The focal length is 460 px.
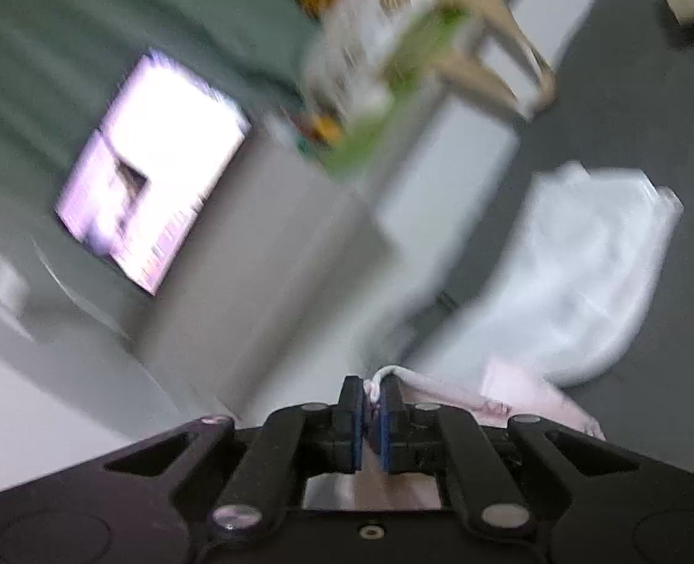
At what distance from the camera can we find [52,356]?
47.8 cm

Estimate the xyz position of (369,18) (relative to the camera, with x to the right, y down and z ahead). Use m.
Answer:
(0.033, -0.462, 0.697)

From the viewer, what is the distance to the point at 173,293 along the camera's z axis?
17.40 inches

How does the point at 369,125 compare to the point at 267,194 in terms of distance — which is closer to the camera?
the point at 267,194

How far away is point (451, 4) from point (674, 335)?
543 mm

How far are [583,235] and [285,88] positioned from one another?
35.15 inches

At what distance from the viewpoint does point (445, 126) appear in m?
0.547

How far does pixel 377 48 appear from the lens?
0.662 meters

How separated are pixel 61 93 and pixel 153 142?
1.994 feet

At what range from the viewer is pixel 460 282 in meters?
0.496

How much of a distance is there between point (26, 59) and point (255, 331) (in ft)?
3.354

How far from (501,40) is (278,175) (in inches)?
14.68

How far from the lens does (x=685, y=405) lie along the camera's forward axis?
209mm

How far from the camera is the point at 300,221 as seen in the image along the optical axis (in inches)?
17.76

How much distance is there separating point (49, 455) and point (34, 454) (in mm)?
20

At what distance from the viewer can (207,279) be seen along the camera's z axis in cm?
44.8

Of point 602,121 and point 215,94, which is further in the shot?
point 215,94

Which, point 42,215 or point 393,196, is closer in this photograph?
point 393,196

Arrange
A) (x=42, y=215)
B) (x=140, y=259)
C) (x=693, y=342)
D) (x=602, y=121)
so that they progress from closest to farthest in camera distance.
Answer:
(x=693, y=342)
(x=602, y=121)
(x=140, y=259)
(x=42, y=215)

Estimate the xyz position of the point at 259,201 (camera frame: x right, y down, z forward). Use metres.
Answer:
(-0.087, -0.079, 0.438)

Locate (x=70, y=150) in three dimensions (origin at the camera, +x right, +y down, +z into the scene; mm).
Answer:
(-681, -317, 923)

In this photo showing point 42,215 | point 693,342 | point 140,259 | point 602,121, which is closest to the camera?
point 693,342

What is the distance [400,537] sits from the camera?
0.170ft
